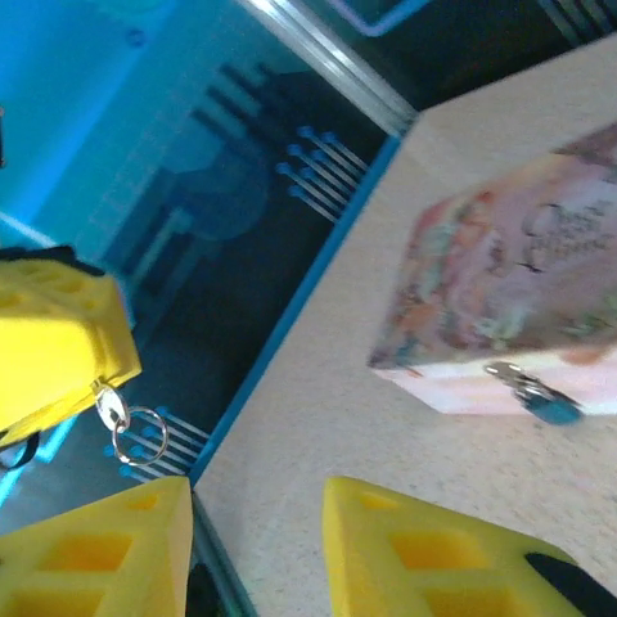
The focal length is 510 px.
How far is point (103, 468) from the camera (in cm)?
79.9
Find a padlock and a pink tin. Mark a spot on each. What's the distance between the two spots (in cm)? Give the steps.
Padlock: at (540, 400), depth ~ 32.5 cm
Pink tin: at (530, 275), depth ~ 32.7 cm
Offset in the image plane ~ 8.2 cm
Depth offset = 32.7 - 32.5 = 0.2 cm
Distance = sqrt(offset in the image plane**2 + depth offset**2) = sqrt(8.2**2 + 0.2**2) = 8.2 cm
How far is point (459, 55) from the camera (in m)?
0.70
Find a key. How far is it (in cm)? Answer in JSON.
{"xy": [108, 405], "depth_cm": 13.5}
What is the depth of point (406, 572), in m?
0.06
